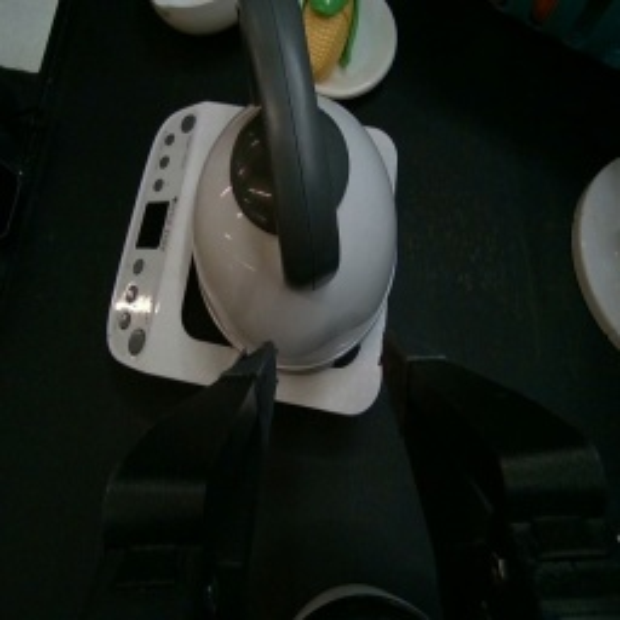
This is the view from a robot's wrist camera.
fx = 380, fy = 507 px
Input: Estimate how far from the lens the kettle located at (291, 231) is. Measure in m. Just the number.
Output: 0.137
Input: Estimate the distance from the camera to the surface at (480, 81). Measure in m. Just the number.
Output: 0.322
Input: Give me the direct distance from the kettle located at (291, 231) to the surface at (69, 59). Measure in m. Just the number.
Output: 0.324
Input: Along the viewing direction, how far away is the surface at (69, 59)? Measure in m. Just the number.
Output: 0.336
